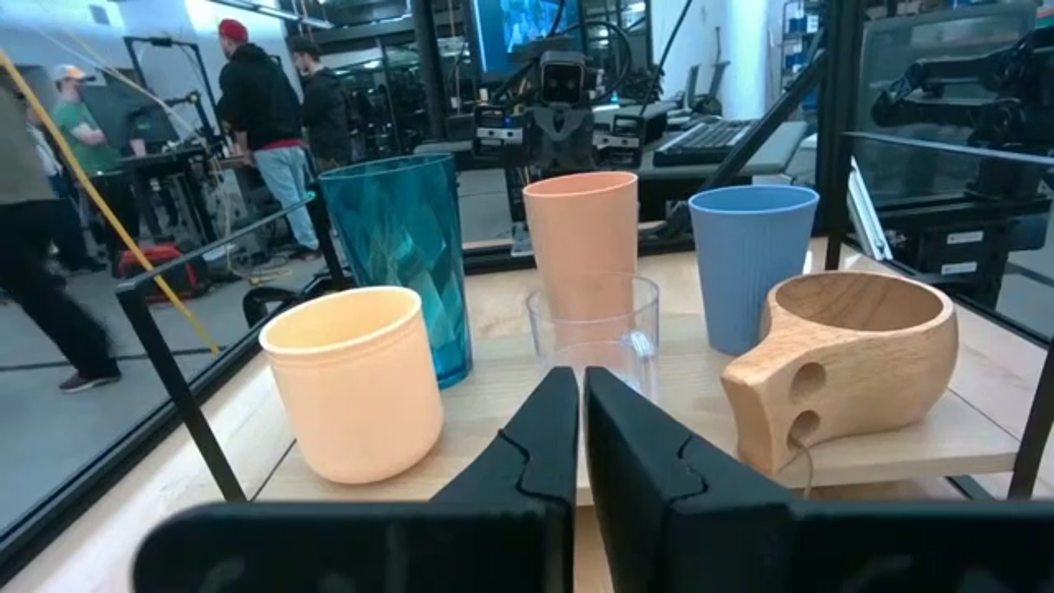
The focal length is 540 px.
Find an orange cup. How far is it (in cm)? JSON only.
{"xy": [346, 345], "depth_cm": 25.7}
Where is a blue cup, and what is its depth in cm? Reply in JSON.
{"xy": [751, 219], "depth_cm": 32.4}
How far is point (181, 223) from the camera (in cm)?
437.9
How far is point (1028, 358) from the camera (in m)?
0.41
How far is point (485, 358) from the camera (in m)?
0.43
